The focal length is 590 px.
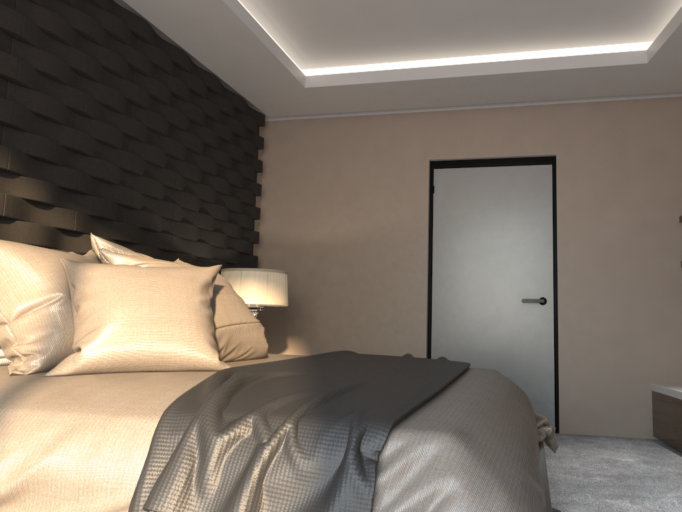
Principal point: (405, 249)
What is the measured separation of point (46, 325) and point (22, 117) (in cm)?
123

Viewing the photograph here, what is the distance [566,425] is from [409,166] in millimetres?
2325

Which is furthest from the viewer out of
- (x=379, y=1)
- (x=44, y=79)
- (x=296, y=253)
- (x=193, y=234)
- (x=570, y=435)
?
(x=296, y=253)

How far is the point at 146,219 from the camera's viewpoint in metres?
3.41

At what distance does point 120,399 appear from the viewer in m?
1.49

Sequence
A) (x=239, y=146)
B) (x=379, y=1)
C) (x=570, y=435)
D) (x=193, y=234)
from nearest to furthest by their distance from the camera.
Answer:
(x=379, y=1)
(x=193, y=234)
(x=570, y=435)
(x=239, y=146)

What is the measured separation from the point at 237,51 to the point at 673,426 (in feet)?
12.2

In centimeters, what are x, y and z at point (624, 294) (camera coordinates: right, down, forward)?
(161, 32, 430)

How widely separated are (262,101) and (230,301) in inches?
107

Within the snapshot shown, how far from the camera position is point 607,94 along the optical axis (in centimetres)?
437

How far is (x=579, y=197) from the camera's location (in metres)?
4.46

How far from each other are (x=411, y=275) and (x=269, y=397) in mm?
3266

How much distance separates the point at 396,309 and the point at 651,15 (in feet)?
8.86

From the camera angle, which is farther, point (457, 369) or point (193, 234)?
point (193, 234)

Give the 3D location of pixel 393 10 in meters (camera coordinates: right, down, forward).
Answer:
(-0.07, -1.47, 3.59)

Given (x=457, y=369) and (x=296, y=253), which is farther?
(x=296, y=253)

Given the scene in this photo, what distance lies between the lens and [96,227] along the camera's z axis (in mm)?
3052

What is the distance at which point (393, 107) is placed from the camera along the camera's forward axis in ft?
15.5

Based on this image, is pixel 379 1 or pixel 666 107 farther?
pixel 666 107

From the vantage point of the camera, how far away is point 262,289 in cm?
371

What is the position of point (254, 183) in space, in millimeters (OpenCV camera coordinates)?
(-1232, -549, 4791)

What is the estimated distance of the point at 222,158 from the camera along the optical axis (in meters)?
4.25

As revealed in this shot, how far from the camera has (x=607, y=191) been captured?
441 centimetres
